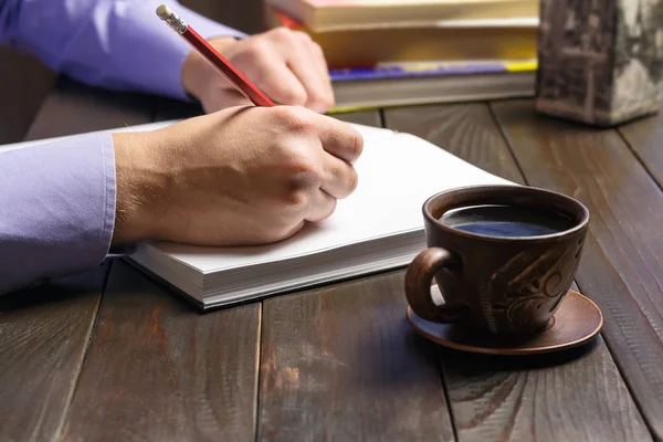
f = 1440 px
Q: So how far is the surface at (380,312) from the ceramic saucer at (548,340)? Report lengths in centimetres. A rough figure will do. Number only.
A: 12
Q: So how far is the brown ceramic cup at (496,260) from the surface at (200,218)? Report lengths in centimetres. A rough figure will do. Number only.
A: 24
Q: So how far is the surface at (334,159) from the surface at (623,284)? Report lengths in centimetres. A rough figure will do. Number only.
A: 22
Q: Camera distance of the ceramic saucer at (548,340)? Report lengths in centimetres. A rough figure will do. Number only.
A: 88
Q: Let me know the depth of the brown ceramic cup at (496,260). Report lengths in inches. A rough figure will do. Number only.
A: 34
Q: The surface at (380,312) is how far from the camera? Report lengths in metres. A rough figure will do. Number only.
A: 0.95
